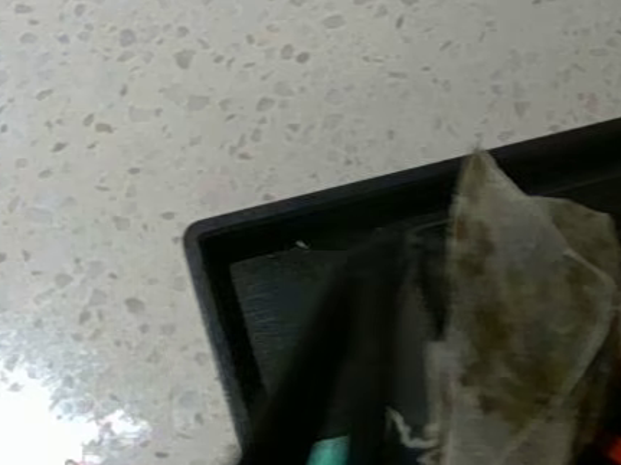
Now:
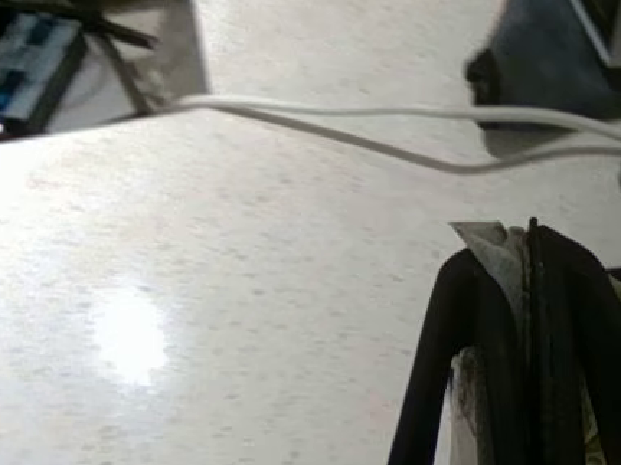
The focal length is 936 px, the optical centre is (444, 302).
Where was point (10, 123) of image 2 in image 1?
out of view
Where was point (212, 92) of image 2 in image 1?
out of view
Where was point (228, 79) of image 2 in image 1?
out of view
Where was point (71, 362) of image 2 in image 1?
out of view
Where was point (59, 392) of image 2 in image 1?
out of view
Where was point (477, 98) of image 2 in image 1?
out of view
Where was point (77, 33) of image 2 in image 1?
out of view
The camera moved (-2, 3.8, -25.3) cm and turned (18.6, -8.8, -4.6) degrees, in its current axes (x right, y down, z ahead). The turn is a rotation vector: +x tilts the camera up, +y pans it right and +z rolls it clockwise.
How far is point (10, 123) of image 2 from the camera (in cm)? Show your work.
In image 1: out of view, so can't triangulate
Depth by eye ≈ 132.5 cm
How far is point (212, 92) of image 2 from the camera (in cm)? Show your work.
In image 1: out of view, so can't triangulate
Depth by eye ≈ 55.2 cm
